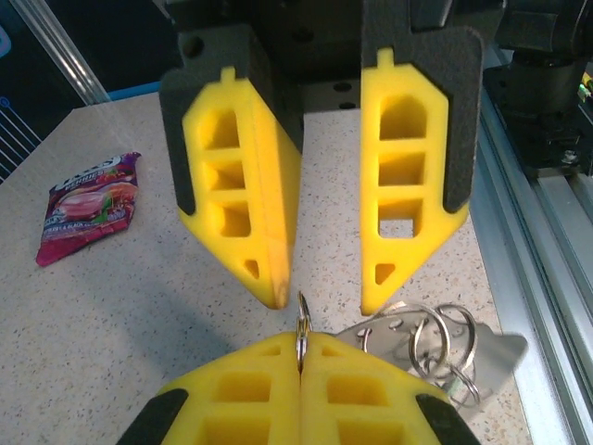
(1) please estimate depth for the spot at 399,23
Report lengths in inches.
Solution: 3.1 inches.
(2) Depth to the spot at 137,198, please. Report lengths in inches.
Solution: 18.5 inches.
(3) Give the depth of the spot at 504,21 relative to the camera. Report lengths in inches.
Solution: 12.3 inches.
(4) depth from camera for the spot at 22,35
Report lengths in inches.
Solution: 25.9 inches.
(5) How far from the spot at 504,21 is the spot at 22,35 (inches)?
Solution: 31.0 inches.
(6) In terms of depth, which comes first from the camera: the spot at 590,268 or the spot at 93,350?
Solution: The spot at 590,268.
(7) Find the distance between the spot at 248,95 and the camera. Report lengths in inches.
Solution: 3.5 inches.
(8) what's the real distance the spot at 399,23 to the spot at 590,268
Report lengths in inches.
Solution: 10.8 inches.
